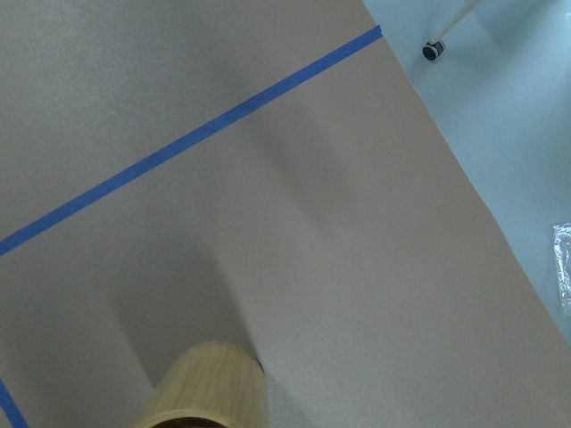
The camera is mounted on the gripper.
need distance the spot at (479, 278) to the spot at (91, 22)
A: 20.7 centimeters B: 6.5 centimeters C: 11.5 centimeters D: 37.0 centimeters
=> D
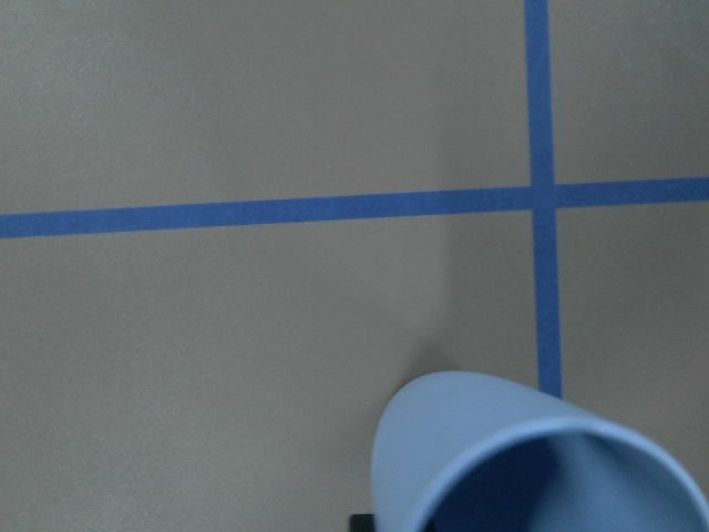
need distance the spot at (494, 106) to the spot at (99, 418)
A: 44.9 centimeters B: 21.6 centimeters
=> B
